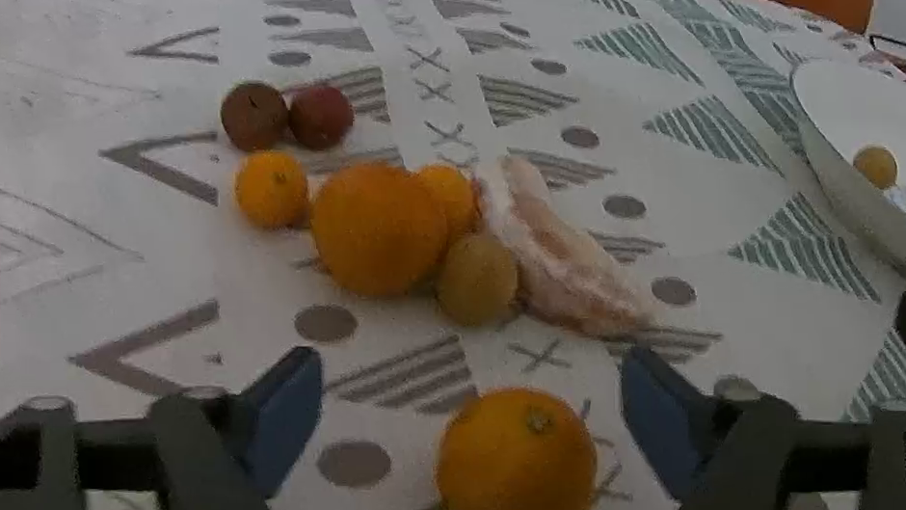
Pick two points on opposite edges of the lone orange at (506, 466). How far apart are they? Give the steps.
Physical size ≈ 3.6 cm
Opposite edges: (436, 463), (597, 471)
Size in pixels = √((597 − 436)² + (471 − 463)²) = 161 px
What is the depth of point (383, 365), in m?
0.198
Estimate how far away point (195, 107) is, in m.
0.267
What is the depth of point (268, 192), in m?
0.222
